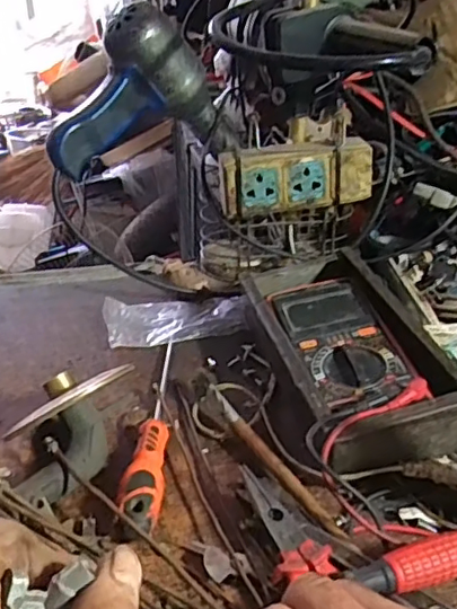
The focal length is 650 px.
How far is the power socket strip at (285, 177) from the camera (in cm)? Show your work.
Opposite edges: (219, 186), (372, 168)
True size parallel to the image plane ≈ 13.7 cm
Size in the image = √((372 − 219)² + (186 − 168)²) = 154 px
Depth = focal length × true size ÷ size in the image = 650 × 13.7 ÷ 154 = 57.8 cm
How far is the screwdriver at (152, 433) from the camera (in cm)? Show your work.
Opposite edges: (171, 342), (135, 522)
True size parallel to the image plane ≈ 13.3 cm
Size in the image = √((171 − 135)² + (522 − 342)²) = 184 px
Depth = focal length × true size ÷ size in the image = 650 × 13.3 ÷ 184 = 47.0 cm
